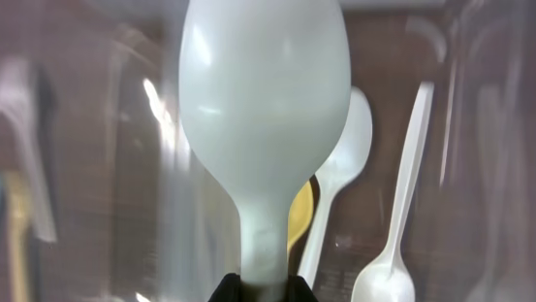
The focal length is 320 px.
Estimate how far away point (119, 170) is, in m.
0.26
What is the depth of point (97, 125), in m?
0.26
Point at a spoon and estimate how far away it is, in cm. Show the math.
Location: (340, 169)
Edges: (299, 264), (368, 104)
Apparent span = √((368 - 299)² + (264 - 104)²) = 174 px
Real span ≈ 11.4 cm
Depth = focal length × real span / apparent span = 320 × 11.4 / 174 = 21.0 cm
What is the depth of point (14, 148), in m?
0.29
